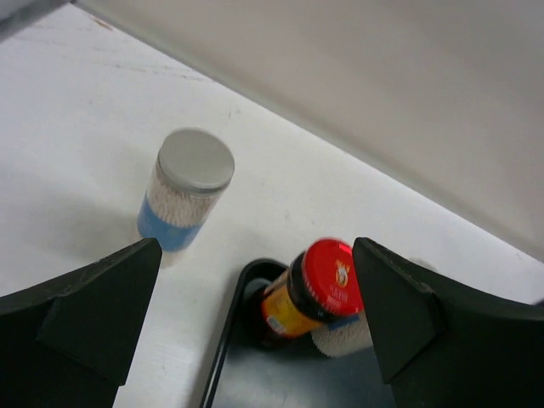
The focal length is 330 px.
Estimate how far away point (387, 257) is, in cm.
11.3
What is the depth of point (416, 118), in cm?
58.2
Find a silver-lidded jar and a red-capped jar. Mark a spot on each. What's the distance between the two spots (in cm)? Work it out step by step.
Silver-lidded jar: at (193, 170), depth ≈ 24.3 cm
Red-capped jar: at (316, 292), depth ≈ 25.4 cm
Gap across the image ≈ 13.0 cm
Depth gap = 25.4 − 24.3 = 1.1 cm
Total distance = √(gap across the image² + depth gap²) = √(13.0² + 1.1²) = 13.0 cm
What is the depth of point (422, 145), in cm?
61.9
